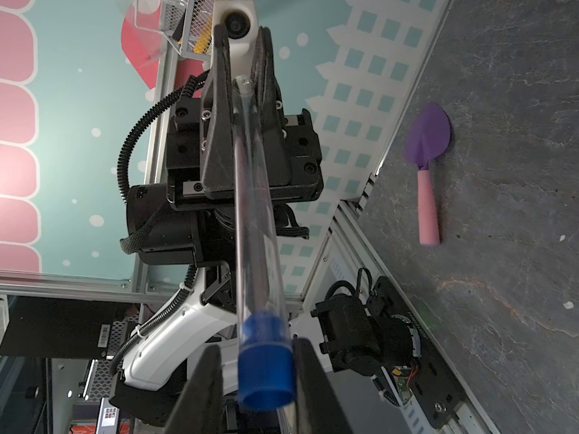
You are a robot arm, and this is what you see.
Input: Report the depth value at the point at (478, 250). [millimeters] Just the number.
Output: 451
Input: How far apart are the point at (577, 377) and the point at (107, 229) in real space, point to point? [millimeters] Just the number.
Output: 761
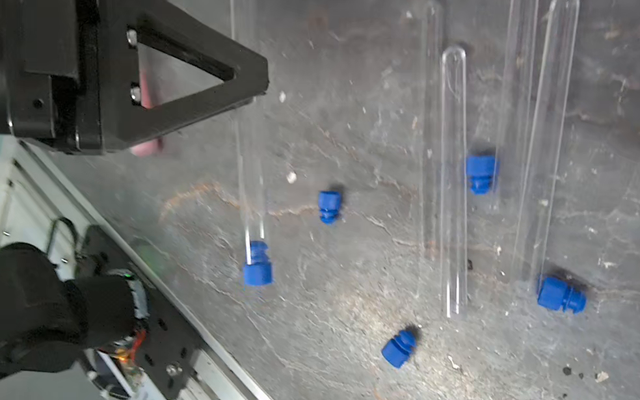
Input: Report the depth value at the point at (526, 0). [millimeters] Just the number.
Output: 263
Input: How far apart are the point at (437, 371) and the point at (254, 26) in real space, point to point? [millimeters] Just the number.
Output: 285
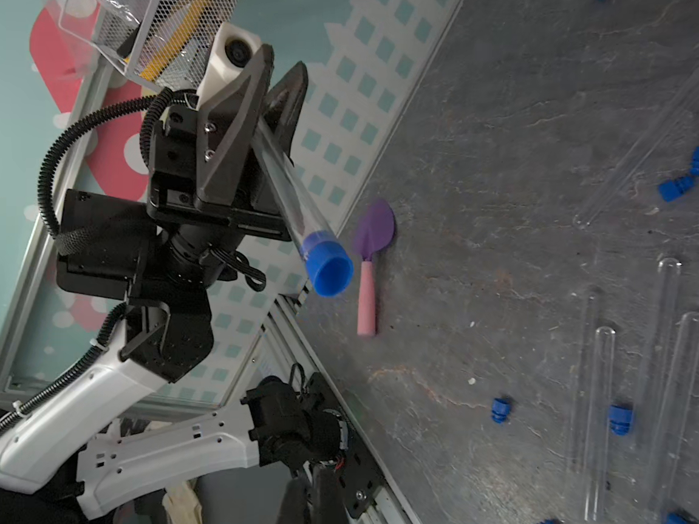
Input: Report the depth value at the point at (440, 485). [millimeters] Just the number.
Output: 472
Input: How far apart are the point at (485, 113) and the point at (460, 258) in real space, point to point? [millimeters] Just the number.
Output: 192
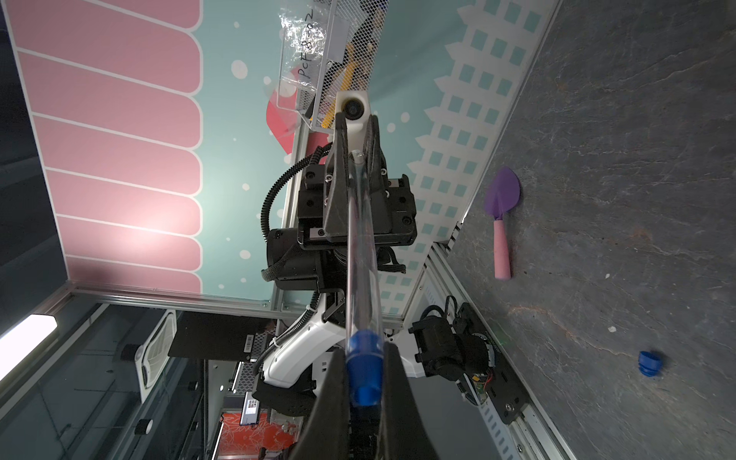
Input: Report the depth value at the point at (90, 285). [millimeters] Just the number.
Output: 659
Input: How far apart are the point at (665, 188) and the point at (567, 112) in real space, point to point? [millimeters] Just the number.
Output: 176
